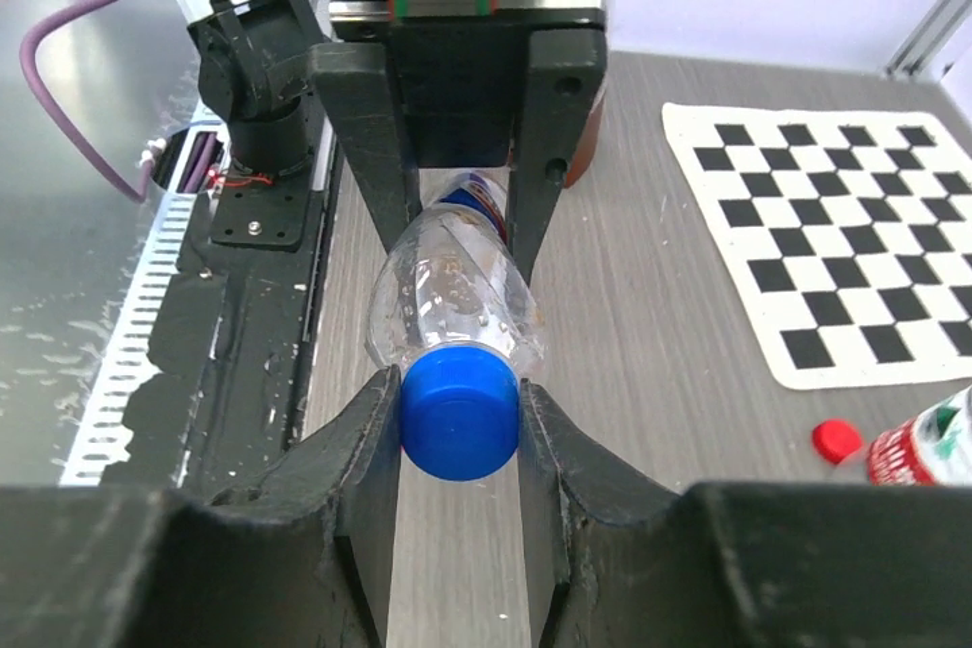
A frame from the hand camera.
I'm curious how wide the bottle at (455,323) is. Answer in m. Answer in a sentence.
The breadth of the bottle at (455,323) is about 0.052 m.
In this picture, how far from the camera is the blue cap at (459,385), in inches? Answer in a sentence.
Along the camera's viewing axis, the blue cap at (459,385) is 5.2 in out.
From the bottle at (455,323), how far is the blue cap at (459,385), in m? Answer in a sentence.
In the real scene, the bottle at (455,323) and the blue cap at (459,385) are separated by 0.028 m, point to point.
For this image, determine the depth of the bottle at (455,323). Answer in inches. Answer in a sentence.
The distance from the camera to the bottle at (455,323) is 6.2 in.
